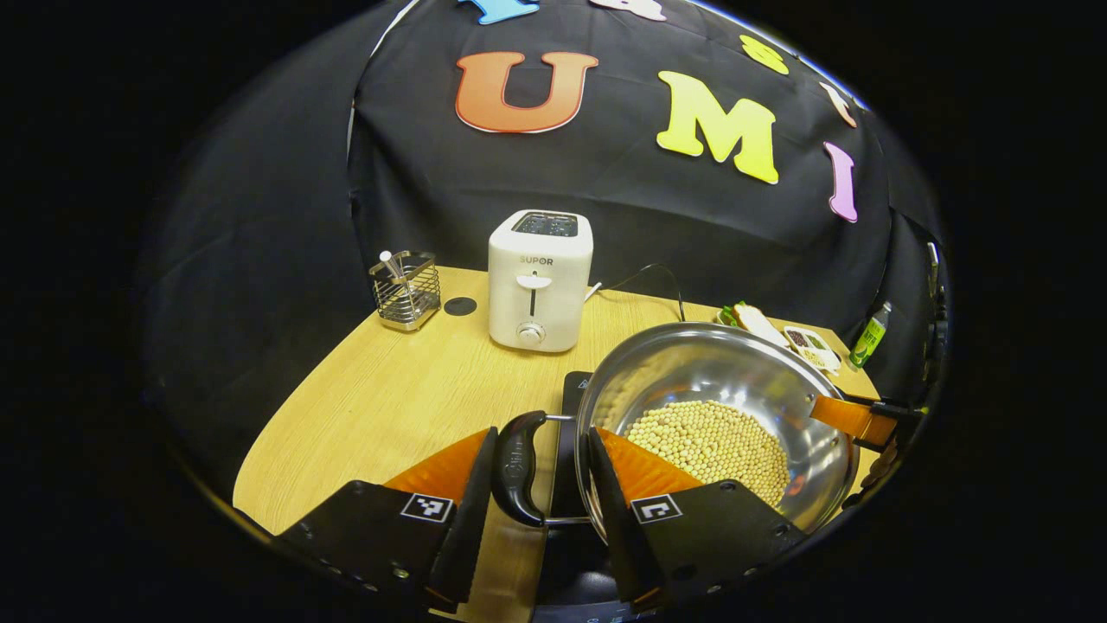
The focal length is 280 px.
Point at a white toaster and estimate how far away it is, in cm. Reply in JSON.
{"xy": [540, 243], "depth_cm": 27.8}
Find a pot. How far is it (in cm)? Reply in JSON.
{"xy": [686, 360], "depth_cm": 21.7}
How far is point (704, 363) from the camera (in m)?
0.219
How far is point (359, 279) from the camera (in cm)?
55.4
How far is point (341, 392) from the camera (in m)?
0.238
